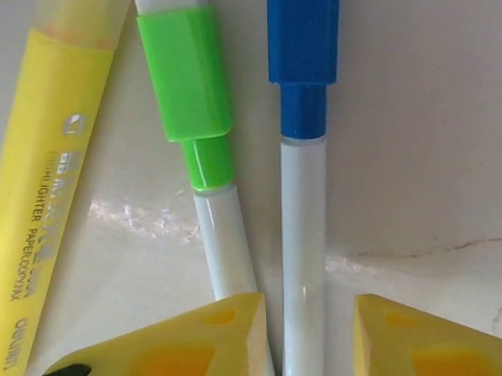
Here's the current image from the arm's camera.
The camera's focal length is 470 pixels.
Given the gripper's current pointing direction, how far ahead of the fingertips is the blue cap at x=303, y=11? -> Around 1.5 centimeters
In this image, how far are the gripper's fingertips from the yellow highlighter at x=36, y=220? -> Around 5.9 centimeters
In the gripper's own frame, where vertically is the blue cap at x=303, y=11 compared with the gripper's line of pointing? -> 5.7 centimeters up
